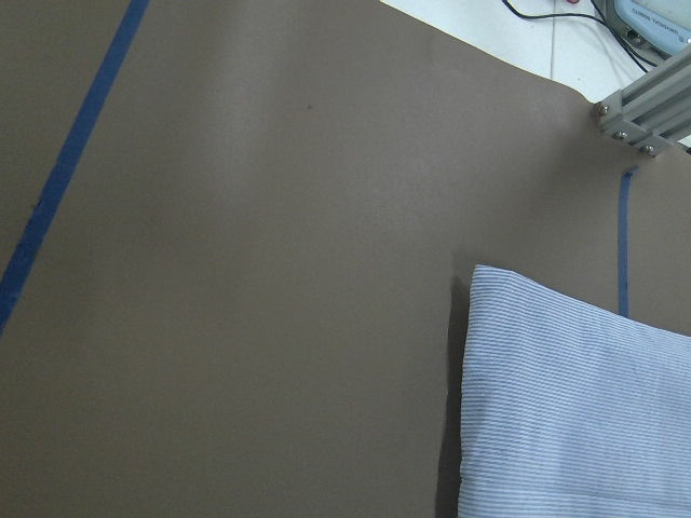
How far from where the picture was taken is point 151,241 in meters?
0.275

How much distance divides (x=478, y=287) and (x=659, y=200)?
0.232 metres

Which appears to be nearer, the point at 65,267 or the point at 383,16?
the point at 65,267

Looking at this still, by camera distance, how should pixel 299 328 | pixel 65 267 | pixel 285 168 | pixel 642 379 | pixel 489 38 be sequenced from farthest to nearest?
pixel 489 38 → pixel 642 379 → pixel 285 168 → pixel 299 328 → pixel 65 267

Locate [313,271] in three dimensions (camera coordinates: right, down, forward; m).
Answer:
(-0.020, 0.006, 0.305)

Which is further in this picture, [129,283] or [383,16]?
[383,16]

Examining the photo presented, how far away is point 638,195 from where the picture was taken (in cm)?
43.3

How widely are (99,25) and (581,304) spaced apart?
36.8 centimetres

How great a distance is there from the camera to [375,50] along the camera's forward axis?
370 mm

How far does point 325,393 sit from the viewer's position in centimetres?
28.7

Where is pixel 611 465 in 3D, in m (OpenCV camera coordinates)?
(0.182, 0.140, 0.343)

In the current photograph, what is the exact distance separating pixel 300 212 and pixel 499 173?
0.539 feet

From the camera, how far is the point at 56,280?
0.253 metres

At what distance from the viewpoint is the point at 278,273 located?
0.296 metres

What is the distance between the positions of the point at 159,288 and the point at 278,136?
12.2cm

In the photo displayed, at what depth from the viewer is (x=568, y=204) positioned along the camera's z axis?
400mm

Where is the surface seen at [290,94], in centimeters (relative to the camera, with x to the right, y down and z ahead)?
(-3.7, -11.1, 33.4)

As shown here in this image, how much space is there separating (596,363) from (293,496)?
23.9 centimetres

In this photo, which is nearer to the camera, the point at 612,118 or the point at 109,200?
the point at 109,200

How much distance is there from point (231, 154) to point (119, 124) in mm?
64

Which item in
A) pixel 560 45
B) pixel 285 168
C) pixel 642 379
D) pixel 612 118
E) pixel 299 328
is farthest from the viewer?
pixel 560 45

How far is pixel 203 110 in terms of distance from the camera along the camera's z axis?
30.8cm

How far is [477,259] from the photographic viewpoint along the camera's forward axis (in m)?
0.354
